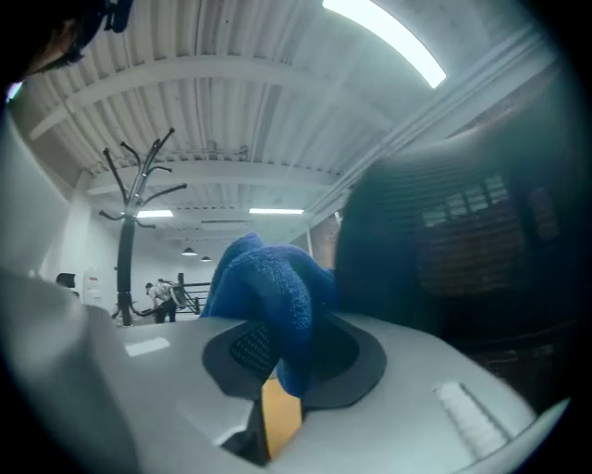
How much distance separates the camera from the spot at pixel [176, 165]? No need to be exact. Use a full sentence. The spot at pixel [176, 165] lies at roughly 173 centimeters from the camera.
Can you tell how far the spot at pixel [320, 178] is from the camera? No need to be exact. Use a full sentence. Along the camera's viewing axis, the spot at pixel [320, 178] is 273 centimeters out.
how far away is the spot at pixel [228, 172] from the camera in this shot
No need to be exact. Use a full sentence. The spot at pixel [228, 172] sits 205 centimeters from the camera.
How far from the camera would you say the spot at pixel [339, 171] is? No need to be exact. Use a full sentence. The spot at pixel [339, 171] lies at roughly 282 centimeters from the camera.
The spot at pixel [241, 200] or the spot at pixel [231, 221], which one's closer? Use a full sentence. Comparing the spot at pixel [231, 221] and the spot at pixel [241, 200], the smaller distance from the camera belongs to the spot at pixel [241, 200].
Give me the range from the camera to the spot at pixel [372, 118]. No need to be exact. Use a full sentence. From where the picture was taken, the spot at pixel [372, 118] is about 130 centimeters away.
